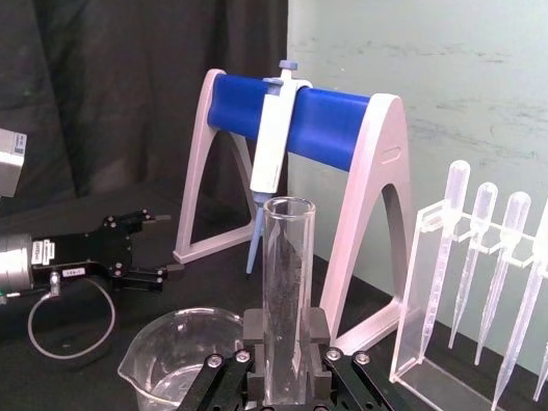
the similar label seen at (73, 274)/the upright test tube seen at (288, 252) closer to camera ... the upright test tube
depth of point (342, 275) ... 38.7 centimeters
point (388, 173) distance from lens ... 37.7 centimeters
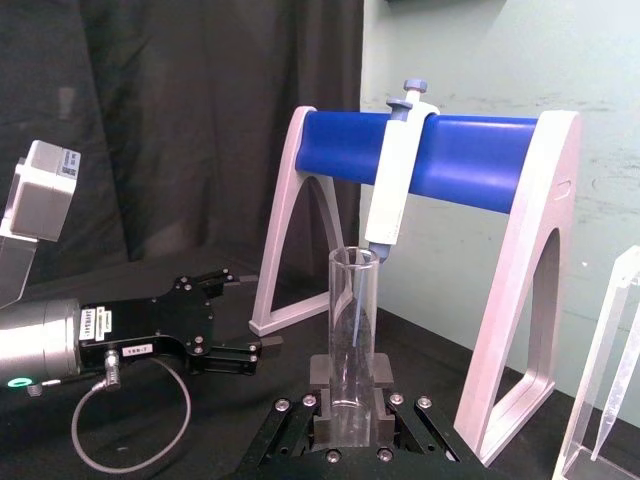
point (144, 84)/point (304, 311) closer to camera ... point (304, 311)
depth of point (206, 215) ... 78.5 centimeters
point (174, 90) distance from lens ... 67.4 centimeters
